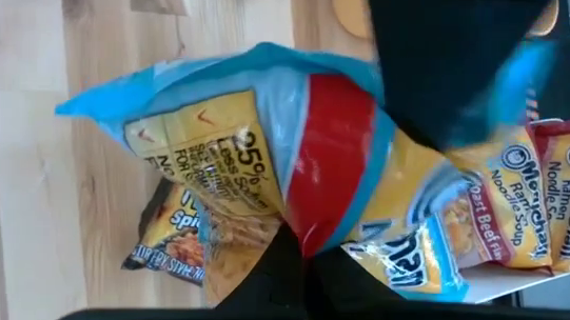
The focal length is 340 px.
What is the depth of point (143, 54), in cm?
24.6
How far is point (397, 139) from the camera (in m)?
0.081
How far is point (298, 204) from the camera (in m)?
0.085
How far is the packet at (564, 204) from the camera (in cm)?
29.4
